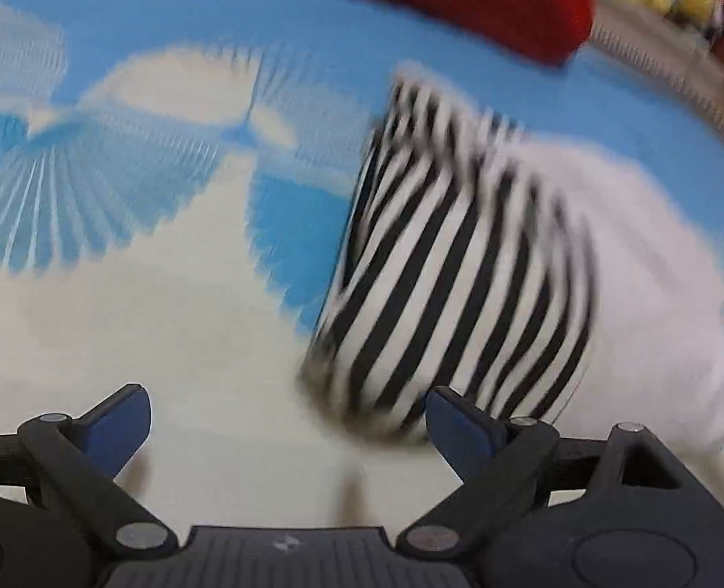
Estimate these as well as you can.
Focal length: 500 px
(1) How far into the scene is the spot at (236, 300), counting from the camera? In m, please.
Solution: 0.266
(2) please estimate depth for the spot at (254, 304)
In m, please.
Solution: 0.269
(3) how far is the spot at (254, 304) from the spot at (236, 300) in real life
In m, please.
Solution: 0.011
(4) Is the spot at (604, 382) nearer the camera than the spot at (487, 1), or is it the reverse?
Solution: spot at (604, 382)
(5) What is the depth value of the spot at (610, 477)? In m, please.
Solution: 0.078
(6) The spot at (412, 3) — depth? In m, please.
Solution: 0.629
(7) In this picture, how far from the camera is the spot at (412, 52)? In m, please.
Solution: 0.561
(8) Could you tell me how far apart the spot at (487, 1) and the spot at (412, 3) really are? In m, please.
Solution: 0.112
